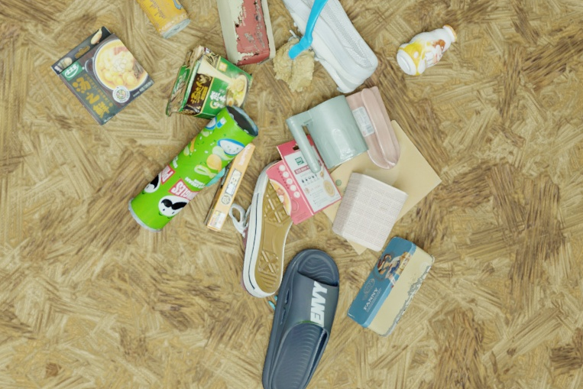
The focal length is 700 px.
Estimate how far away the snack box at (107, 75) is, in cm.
113.9
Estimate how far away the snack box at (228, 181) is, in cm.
116.7
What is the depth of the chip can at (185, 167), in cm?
111.5
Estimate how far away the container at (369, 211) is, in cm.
120.6
